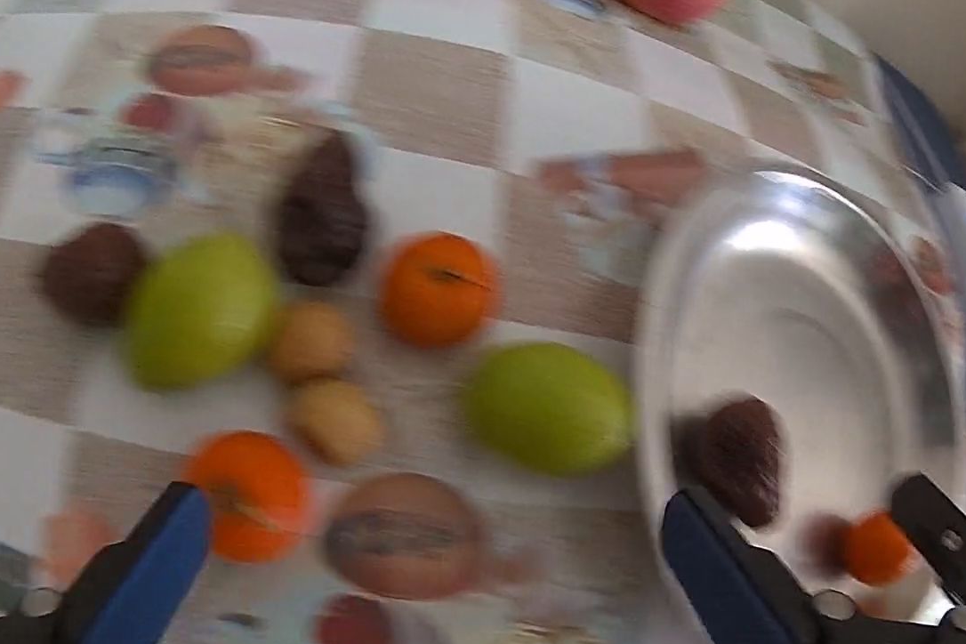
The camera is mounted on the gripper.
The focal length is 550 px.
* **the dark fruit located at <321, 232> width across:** 26 millimeters
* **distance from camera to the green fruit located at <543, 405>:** 151 millimeters
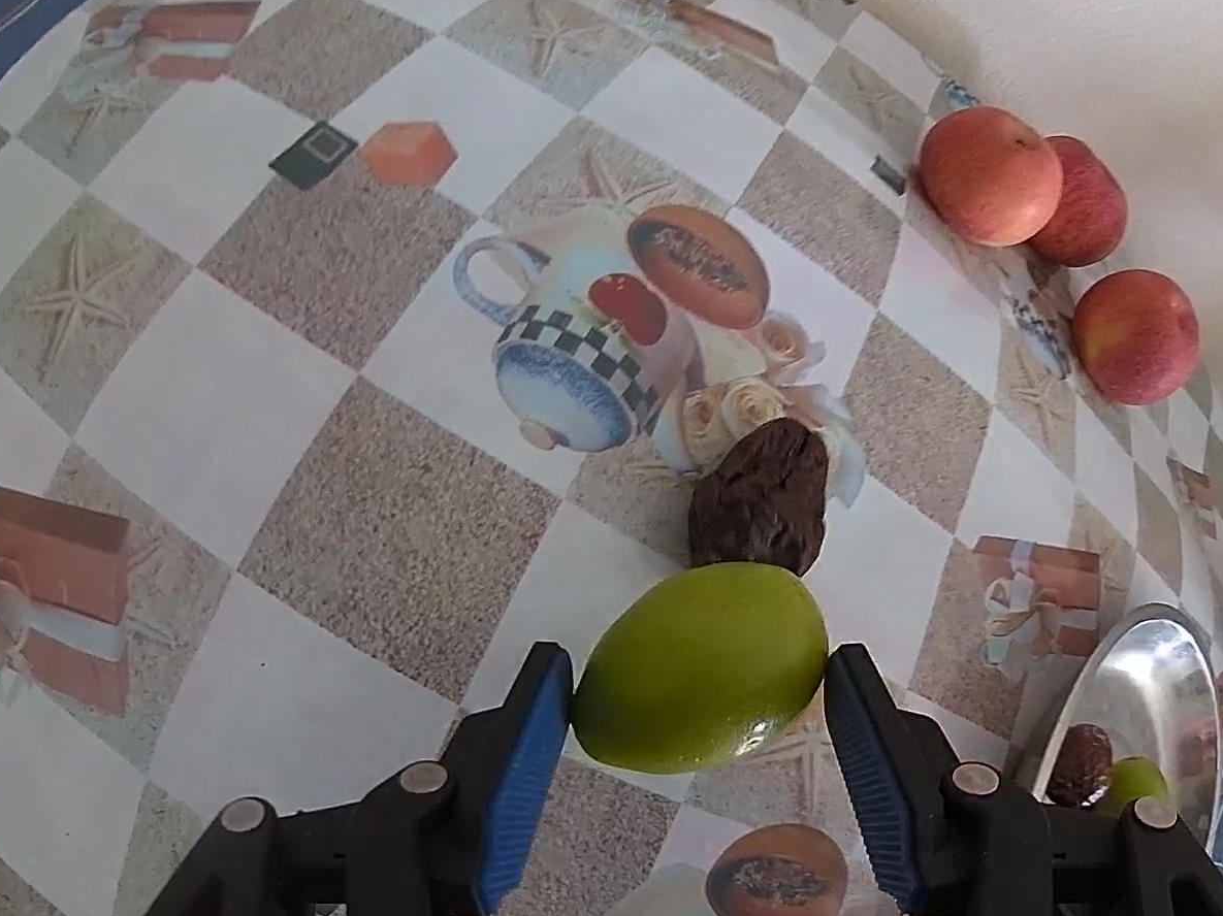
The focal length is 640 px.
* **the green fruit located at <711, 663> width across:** 36 millimeters
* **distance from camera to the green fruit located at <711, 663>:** 109 millimeters
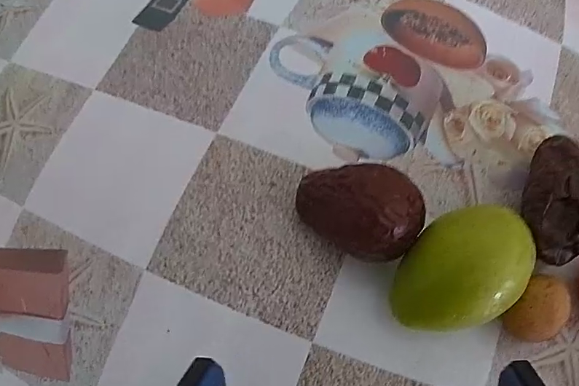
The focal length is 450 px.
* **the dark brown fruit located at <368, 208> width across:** 44 millimeters
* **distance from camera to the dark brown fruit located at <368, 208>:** 146 millimeters
